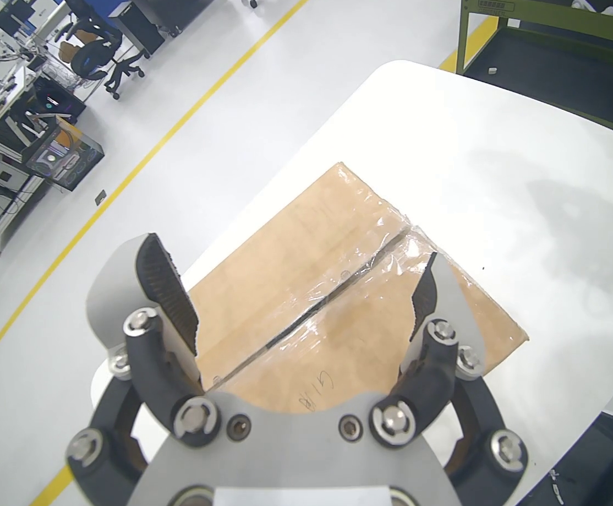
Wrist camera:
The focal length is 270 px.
depth from camera for point (78, 227)
Report lengths in feet. Number only. Answer: 6.4
Between point (96, 114) and point (118, 456), which is further from where the shot was taken? Answer: point (96, 114)
Compute the depth of point (424, 179) in camera coordinates. Report lengths in feet. Number only. Answer: 1.4
I need to know if point (238, 65) is closer than 16 ft to the camera. (Y/N) Answer: Y
